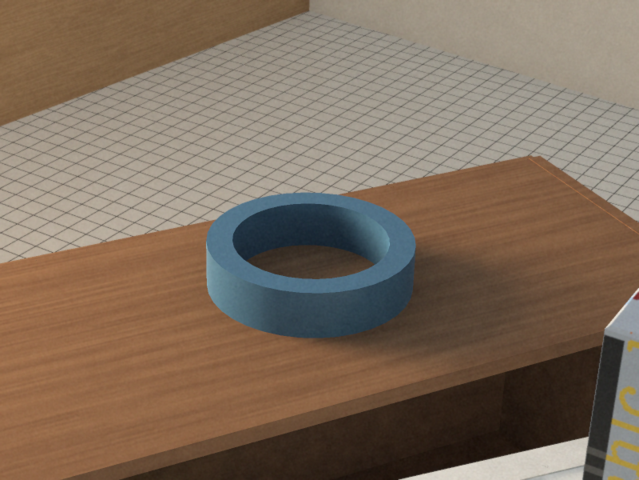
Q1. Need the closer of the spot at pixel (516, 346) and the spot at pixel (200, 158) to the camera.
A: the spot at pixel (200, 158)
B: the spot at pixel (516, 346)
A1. B

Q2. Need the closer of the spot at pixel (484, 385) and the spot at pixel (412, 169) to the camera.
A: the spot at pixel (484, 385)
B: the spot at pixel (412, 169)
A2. A

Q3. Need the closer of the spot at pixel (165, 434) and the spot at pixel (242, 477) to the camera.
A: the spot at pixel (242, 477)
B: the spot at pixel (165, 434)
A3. B

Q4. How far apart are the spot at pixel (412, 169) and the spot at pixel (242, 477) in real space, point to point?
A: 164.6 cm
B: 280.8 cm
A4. B

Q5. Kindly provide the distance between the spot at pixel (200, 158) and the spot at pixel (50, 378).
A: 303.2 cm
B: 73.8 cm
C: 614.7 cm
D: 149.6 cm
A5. A

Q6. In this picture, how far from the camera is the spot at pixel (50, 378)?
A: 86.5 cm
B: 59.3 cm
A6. B

